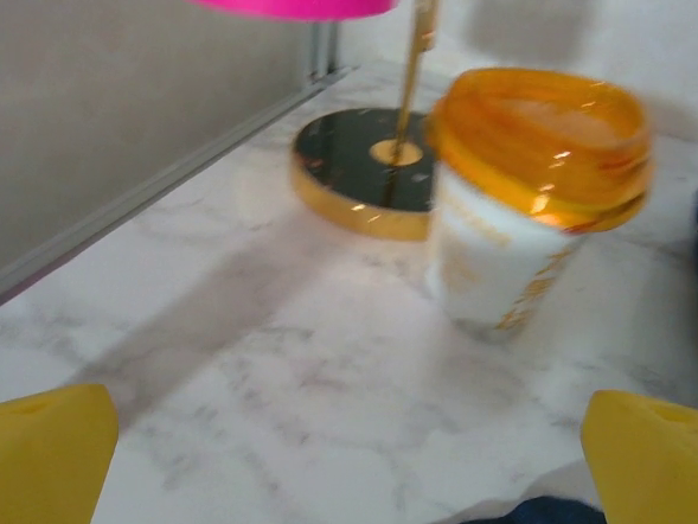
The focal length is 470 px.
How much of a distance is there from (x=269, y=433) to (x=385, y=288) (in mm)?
106

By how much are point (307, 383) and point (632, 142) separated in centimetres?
16.8

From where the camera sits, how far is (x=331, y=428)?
0.649 feet

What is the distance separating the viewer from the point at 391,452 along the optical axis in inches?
7.56

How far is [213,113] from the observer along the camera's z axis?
16.97 inches

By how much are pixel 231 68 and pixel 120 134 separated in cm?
14.1

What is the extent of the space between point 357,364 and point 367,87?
1.147ft

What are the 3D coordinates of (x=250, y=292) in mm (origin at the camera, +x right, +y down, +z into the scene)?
(-54, 17, 253)

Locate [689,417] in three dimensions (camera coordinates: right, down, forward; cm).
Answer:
(5.7, 2.6, 7.7)

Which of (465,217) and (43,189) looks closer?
(465,217)

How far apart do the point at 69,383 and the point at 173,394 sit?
0.047m

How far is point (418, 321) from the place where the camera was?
0.248 meters

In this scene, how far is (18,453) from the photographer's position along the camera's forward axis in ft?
0.222

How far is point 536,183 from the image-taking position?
17.0 cm

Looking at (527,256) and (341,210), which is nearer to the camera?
(527,256)

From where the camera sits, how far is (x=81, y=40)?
0.956ft

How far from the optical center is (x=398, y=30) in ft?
1.708

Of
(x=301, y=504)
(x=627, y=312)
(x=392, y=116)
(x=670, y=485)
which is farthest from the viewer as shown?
(x=392, y=116)

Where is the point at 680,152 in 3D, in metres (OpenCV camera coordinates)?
(0.309, -0.102, 0.432)

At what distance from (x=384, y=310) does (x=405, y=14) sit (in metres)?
0.393

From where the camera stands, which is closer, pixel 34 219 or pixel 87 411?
pixel 87 411

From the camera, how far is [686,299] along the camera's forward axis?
28.0 cm

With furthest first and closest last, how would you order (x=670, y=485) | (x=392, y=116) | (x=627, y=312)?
(x=392, y=116) → (x=627, y=312) → (x=670, y=485)
